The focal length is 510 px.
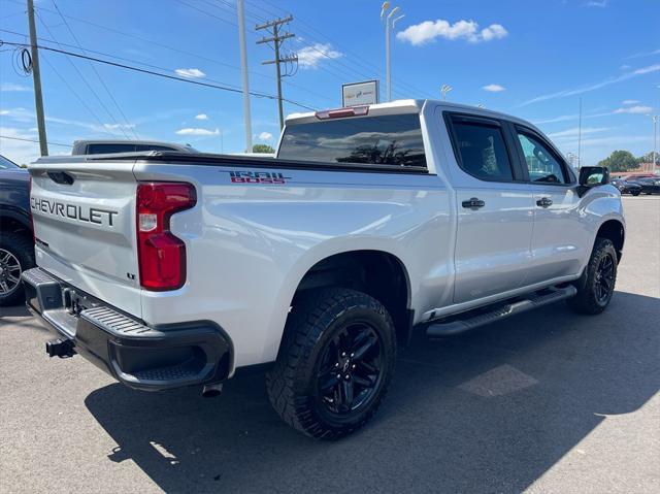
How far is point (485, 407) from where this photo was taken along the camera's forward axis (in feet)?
11.3

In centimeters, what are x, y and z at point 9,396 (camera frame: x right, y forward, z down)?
(-224, 359, 105)

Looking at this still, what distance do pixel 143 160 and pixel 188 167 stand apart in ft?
0.65

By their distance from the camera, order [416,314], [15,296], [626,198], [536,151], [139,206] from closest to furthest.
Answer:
[139,206], [416,314], [536,151], [15,296], [626,198]

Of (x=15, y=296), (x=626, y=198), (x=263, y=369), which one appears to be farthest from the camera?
(x=626, y=198)

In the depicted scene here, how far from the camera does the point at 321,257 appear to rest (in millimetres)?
2779

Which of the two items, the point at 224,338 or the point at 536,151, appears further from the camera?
the point at 536,151

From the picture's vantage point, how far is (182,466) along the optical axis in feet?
9.03

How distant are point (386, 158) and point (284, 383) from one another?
6.41 feet

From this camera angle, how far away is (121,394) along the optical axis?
3637 mm

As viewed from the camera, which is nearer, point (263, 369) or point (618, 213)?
point (263, 369)

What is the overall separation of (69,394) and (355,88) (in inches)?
728

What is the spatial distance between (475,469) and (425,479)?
29 centimetres

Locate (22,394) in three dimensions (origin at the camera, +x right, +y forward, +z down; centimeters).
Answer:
(-218, 363, 104)

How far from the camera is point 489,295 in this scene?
13.6 ft

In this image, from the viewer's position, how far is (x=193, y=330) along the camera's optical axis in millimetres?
2307

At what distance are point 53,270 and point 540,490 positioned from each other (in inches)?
121

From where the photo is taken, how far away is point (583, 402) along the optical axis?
140 inches

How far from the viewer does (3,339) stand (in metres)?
4.77

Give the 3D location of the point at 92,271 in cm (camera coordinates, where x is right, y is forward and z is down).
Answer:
(-127, 273, 13)

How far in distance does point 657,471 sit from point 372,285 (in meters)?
1.91

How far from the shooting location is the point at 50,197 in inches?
124

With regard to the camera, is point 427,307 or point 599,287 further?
point 599,287
